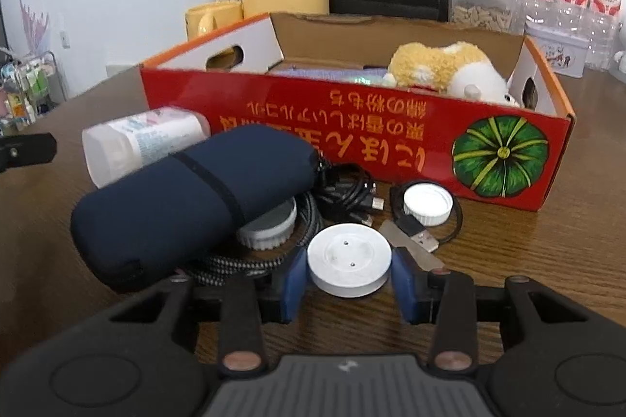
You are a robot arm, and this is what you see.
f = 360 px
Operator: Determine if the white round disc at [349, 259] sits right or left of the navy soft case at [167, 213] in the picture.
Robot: Right.
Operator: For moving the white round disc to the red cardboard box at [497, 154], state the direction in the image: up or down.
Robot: Up.
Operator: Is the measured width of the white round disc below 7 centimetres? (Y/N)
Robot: Y.
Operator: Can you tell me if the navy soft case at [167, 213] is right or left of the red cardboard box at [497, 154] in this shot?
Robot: Left.
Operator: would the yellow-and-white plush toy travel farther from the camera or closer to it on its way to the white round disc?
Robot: Closer.
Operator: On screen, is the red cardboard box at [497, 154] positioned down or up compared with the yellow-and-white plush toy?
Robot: Down.
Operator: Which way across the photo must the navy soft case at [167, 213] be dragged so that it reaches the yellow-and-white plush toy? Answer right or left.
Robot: Right.
